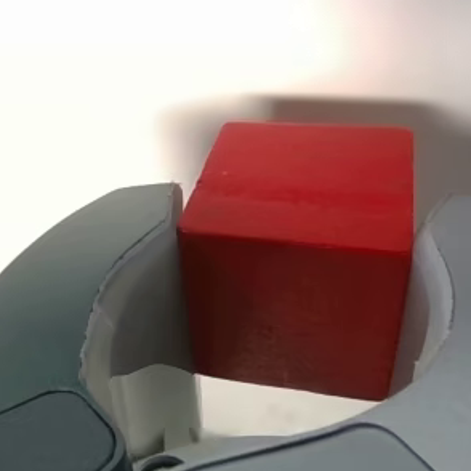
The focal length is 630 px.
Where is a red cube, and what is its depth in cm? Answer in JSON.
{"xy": [303, 255], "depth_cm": 10.5}
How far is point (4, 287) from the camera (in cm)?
9.3
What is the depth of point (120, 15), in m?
0.153
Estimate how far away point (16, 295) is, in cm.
9.1
